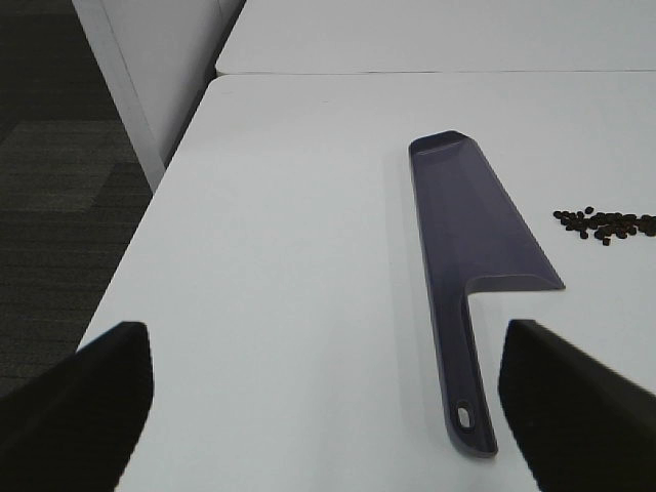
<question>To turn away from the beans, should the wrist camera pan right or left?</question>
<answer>Left</answer>
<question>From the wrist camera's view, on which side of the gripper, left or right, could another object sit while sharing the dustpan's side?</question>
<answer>Right</answer>
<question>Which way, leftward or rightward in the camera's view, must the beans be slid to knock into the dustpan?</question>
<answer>Leftward</answer>
